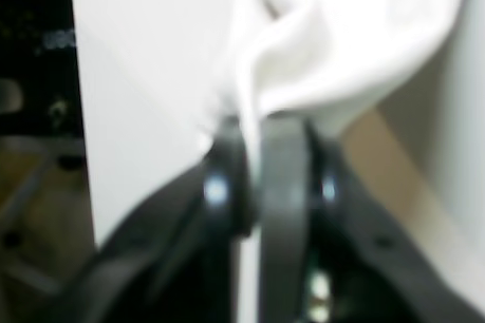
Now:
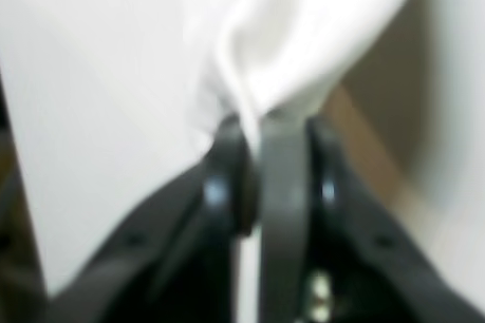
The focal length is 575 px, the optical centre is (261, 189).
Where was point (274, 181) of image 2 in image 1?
moved
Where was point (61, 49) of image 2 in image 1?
[155, 97]
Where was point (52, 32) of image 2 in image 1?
[148, 82]
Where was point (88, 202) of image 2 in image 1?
hidden
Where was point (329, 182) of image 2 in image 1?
on the gripper
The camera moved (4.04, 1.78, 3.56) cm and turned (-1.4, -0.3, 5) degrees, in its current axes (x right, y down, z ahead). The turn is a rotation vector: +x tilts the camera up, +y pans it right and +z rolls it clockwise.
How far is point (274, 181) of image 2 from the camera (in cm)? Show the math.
Match in image 1: it moved, so can't triangulate
Depth ≈ 9.8 cm
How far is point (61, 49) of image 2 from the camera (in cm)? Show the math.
Match in image 1: (155, 97)
Lens distortion: small
Without the rotation = (155, 97) rotated by (1.4, 0.3, -5) degrees = (149, 92)
Shift in x = 149 - 61 = 88 px
Pixels from centre = 149 - 261 = -112 px
Depth = (focal length * move right - pixels from centre * move ahead) / shift = (575 * 4.04 - (-112) * 3.56) / 88 = (2323 - (-398.72)) / 88 = 2721.72 / 88 = 30.9 cm
